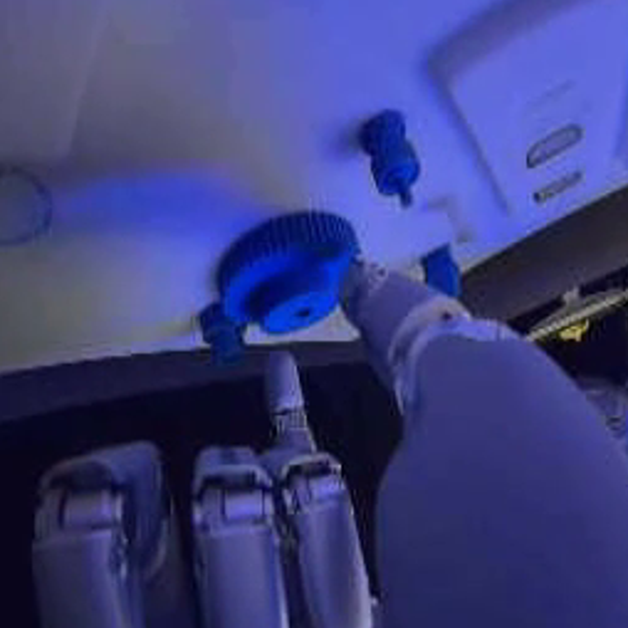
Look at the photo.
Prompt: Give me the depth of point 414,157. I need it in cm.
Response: Somewhere near 9.2 cm.

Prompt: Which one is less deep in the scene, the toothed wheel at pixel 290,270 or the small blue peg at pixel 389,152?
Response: Looks like the small blue peg.

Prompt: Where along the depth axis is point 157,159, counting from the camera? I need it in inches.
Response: Its depth is about 3.2 in.

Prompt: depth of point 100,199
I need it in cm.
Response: Roughly 8.1 cm from the viewpoint.

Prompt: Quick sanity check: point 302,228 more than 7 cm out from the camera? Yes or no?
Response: Yes

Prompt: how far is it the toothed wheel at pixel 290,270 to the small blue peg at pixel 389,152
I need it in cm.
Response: Around 5.3 cm, point to point.

